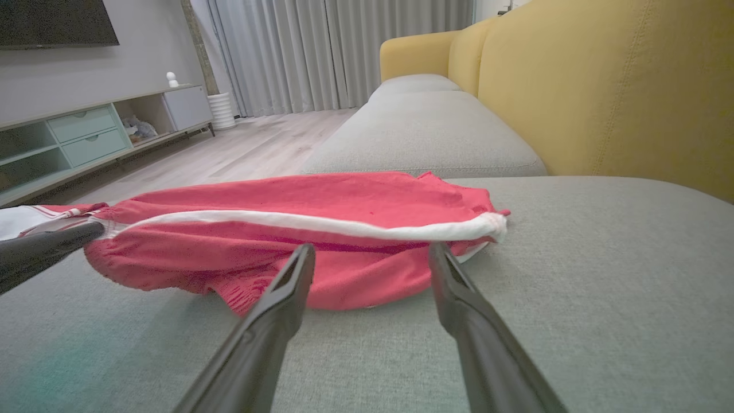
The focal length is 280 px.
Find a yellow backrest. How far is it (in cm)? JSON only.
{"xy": [608, 72], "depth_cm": 45.9}
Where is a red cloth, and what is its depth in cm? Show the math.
Location: (202, 238)
Endpoints: (86, 253), (503, 234)
Apparent size = √((503 − 86)² + (253 − 234)²) = 417 px
True size ≈ 30.9 cm
Depth = focal length × true size / apparent size = 280 × 30.9 / 417 = 20.7 cm
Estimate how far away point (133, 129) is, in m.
2.145
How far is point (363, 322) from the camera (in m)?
0.200
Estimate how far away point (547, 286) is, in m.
0.212
